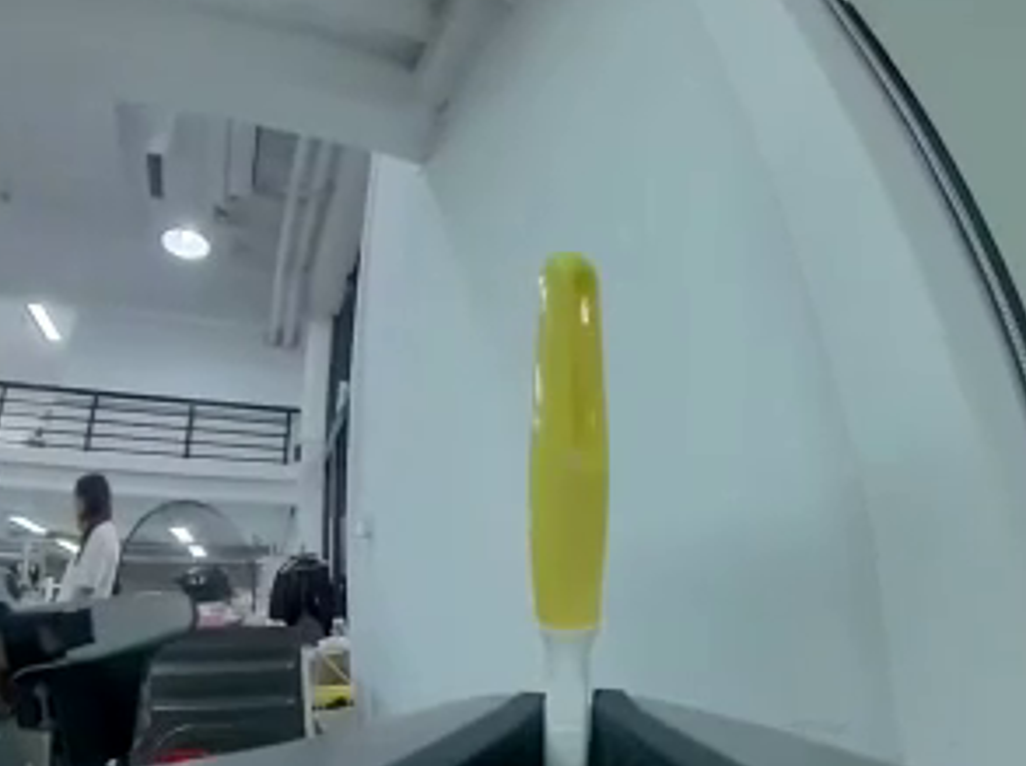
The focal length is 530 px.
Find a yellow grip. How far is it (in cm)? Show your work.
Pixel: (569, 470)
Endpoints: (569, 257), (569, 627)
Size in pixels = 627 - 257 = 370 px
Physical size ≈ 8.3 cm
Depth = focal length * physical size / size in pixels = 530 * 8.3 / 370 = 11.9 cm
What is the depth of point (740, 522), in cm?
53.4
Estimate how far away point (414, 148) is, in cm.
165.0
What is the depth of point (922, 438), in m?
0.35
